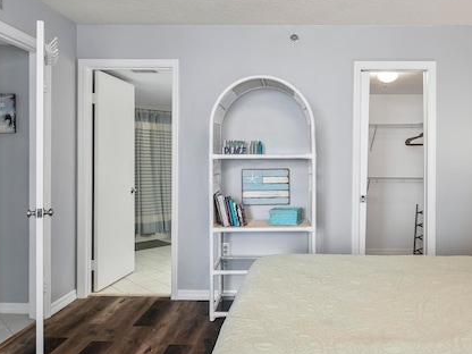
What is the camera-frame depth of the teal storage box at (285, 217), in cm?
359.8
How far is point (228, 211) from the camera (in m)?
3.568
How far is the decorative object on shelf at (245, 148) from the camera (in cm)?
374.4
